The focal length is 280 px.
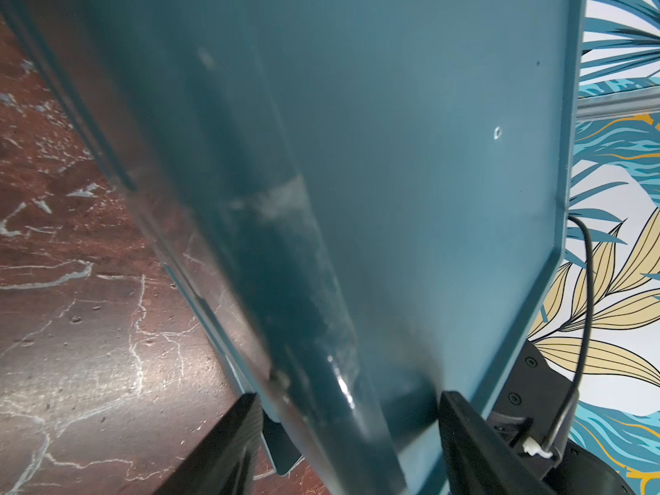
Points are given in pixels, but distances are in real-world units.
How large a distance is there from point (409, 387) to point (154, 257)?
21.9 cm

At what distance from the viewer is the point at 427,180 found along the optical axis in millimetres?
69

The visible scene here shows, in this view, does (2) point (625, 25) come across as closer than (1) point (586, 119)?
Yes

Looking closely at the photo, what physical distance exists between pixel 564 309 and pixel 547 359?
0.350 feet

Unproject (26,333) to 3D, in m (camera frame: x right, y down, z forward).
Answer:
(-0.198, 0.053, 0.195)

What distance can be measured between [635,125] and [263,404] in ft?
2.679

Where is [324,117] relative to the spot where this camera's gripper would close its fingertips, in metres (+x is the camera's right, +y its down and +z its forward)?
(-0.007, -0.071, -0.047)

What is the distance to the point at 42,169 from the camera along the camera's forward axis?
0.609ft

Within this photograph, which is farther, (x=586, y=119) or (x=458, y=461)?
(x=586, y=119)

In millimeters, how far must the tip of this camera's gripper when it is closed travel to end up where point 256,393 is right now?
31

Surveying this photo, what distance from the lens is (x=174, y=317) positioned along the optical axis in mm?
247

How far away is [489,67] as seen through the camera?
0.262 feet

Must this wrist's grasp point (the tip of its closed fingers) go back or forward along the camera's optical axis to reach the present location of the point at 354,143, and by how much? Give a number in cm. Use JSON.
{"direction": "back", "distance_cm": 4.3}

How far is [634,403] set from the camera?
1.555ft

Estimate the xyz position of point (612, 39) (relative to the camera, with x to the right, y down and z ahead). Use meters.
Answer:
(0.469, -0.322, 0.423)

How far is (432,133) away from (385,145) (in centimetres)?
1.9

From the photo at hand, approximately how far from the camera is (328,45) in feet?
0.153

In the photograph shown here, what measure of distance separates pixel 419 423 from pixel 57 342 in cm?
24.5

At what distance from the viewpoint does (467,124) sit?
0.078 metres

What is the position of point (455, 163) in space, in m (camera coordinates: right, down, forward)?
(0.036, -0.023, 0.077)

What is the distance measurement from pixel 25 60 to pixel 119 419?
0.241 metres

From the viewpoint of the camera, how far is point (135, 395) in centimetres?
23.9

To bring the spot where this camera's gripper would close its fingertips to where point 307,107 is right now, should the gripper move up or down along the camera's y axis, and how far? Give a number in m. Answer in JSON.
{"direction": "up", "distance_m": 0.072}

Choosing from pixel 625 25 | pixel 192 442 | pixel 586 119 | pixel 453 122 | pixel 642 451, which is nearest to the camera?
pixel 453 122

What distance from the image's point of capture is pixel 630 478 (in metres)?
0.467

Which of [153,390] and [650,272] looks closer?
[153,390]

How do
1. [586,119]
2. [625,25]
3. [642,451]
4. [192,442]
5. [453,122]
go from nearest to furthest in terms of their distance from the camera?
[453,122] < [192,442] < [625,25] < [642,451] < [586,119]
